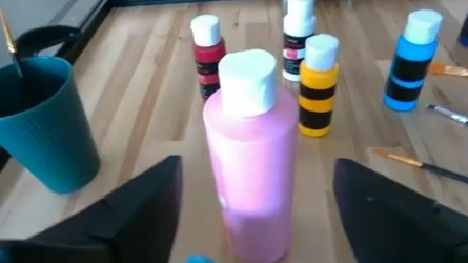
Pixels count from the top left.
Input: Not the length, the width: how wide is the pink bottle?
Output: 4.6 centimetres
